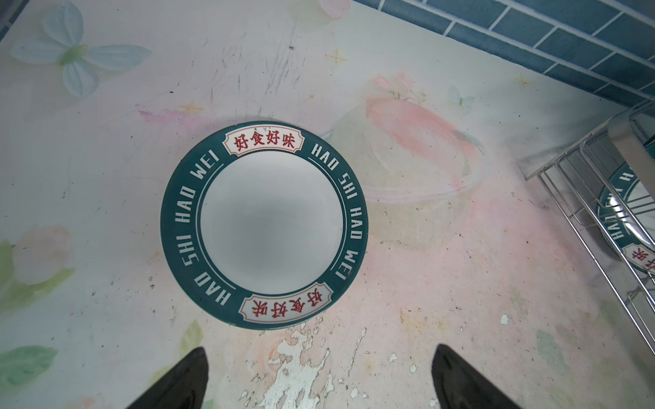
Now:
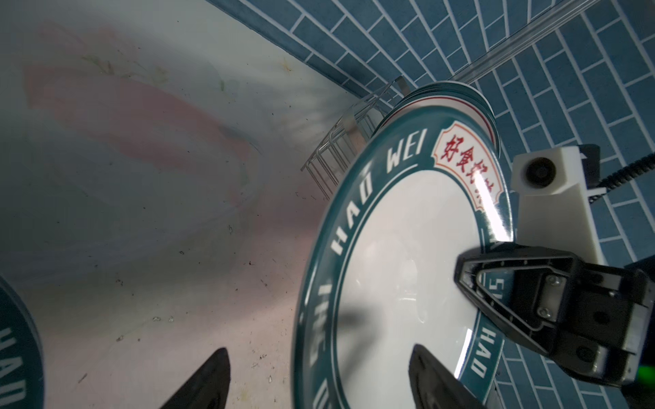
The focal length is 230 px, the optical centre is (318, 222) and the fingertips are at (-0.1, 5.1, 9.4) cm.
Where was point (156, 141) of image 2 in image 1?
[414, 138]
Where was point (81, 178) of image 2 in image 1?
[379, 154]
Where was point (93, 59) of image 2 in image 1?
[392, 92]
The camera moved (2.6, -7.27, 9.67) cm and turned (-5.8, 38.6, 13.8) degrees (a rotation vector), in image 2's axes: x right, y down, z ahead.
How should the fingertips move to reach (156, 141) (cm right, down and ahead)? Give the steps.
Match in image 1: (414, 138)
Lens distortion: small
Corrected for the turn = (414, 138) rotated by (5.8, -38.6, -13.8) degrees = (227, 109)
Shift in x = 227 - 156 = 71 px
Pixels from centre = 227 - 318 = -91 px
Depth = (focal length * move right - pixels from centre * move ahead) / shift = (230 * 2.6 - (-91) * 9.67) / 71 = (598 - (-879.97)) / 71 = 1477.97 / 71 = 20.8 cm
Right of the camera ≈ -14.7 cm
Down from the camera ≈ -6.9 cm
From the fingertips = (right, down, depth) - fingertips = (-14.7, -6.9, 20.8) - (-0.1, 5.1, 9.4) = (-14.6, -12.0, 11.4) cm
Between the fingers? no
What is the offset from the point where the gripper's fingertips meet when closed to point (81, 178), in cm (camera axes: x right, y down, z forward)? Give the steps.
Match in image 1: (379, 154)
Lens distortion: small
Corrected for the turn = (379, 154) rotated by (5.8, -38.6, -13.8) degrees = (193, 127)
Shift in x = 193 - 81 = 112 px
Pixels from centre = 193 - 318 = -125 px
Depth = (focal length * move right - pixels from centre * move ahead) / shift = (230 * 2.6 - (-125) * 9.67) / 112 = (598 - (-1208.75)) / 112 = 1806.75 / 112 = 16.1 cm
Right of the camera = (x - centre x) * depth / focal length = (81 - 318) * 16.1 / 230 = -16.6 cm
Down from the camera = (y - centre y) * depth / focal length = (178 - 222) * 16.1 / 230 = -3.1 cm
From the fingertips = (right, down, depth) - fingertips = (-16.6, -3.1, 16.1) - (-0.1, 5.1, 9.4) = (-16.5, -8.2, 6.7) cm
Between the fingers? no
